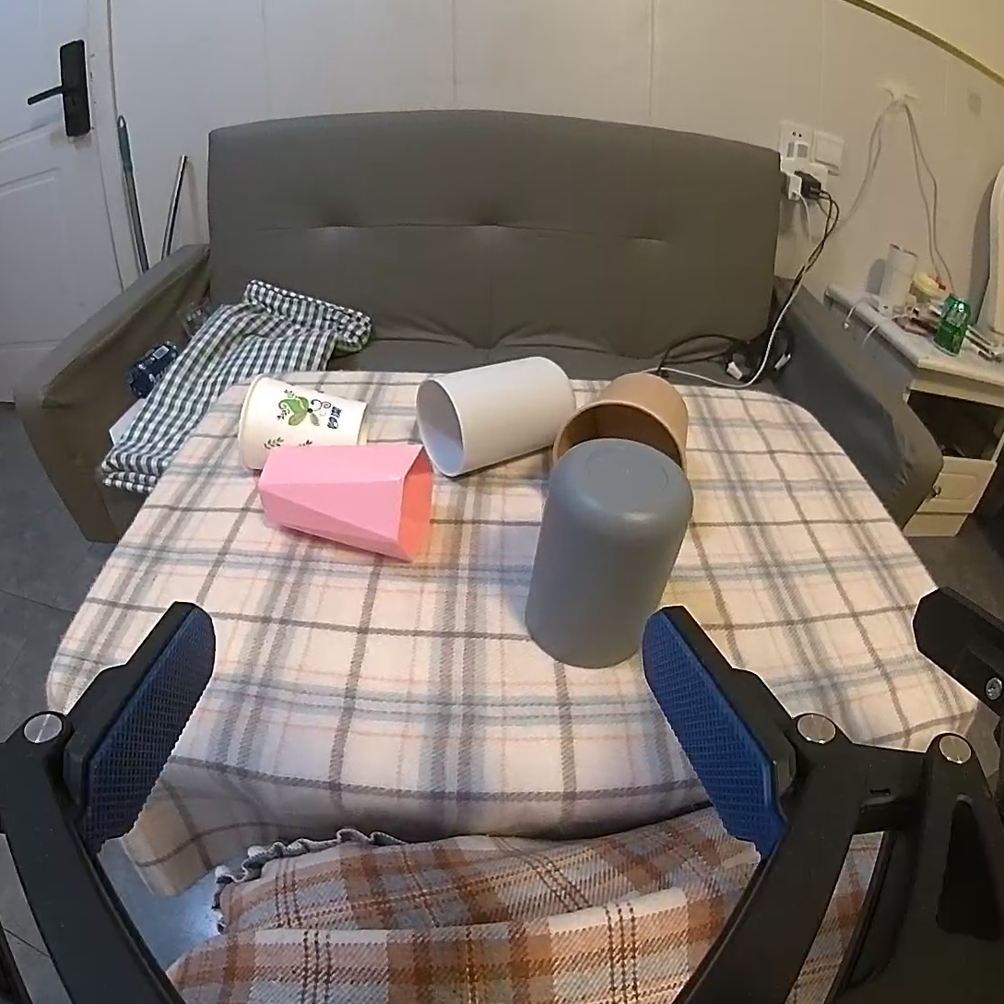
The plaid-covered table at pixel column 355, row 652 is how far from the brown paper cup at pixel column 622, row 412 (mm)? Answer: 216
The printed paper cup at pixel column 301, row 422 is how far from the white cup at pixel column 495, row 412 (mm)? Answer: 130
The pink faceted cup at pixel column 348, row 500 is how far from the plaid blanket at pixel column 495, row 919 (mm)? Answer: 225
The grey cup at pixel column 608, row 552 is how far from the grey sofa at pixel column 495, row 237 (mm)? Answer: 874
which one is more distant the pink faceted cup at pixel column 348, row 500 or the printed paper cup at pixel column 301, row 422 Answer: printed paper cup
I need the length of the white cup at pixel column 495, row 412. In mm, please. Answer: 118
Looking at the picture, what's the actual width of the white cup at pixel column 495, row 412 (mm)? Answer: 69
